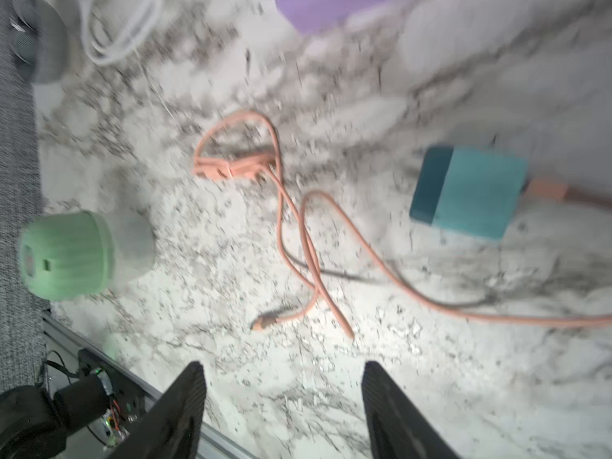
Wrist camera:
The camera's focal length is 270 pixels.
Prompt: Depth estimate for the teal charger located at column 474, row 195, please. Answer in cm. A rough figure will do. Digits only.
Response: 15

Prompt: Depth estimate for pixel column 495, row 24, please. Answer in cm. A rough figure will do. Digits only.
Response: 16

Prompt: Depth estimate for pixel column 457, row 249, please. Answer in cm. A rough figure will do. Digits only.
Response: 18

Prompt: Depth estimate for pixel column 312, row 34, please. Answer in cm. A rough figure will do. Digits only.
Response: 22

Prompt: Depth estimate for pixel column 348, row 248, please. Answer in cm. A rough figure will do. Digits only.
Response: 22

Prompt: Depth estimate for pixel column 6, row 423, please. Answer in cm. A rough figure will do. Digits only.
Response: 31

